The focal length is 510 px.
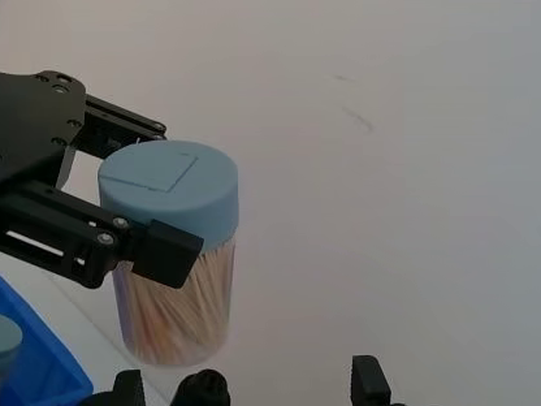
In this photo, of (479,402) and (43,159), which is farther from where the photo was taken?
(479,402)

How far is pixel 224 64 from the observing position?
50.5cm

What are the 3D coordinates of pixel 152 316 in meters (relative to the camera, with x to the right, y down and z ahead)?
(-0.043, 0.042, 0.183)

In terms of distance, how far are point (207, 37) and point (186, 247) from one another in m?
0.41

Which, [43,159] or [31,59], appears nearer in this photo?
[43,159]

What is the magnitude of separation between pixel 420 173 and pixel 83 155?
395mm

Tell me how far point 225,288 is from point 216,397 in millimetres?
163

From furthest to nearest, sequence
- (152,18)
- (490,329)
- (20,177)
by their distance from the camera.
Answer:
(152,18) > (490,329) > (20,177)

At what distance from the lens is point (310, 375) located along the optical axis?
0.45 meters

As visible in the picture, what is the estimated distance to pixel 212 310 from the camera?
0.19 m

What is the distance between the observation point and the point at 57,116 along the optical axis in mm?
179

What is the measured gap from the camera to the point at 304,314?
45.6cm

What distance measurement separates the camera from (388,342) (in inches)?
16.44

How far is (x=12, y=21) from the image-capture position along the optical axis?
2.260 feet

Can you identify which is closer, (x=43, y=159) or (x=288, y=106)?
(x=43, y=159)

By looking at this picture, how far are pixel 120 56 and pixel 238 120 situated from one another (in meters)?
0.19

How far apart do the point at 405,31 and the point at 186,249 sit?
327 mm

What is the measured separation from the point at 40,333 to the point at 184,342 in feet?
1.00

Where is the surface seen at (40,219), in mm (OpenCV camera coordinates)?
(-65, 5, 140)

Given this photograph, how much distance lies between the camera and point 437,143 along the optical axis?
0.40m

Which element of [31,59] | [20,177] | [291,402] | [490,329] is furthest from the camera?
[31,59]

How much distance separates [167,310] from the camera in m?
0.18

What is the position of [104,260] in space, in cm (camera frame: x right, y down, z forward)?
(-4.8, 1.7, 14.6)
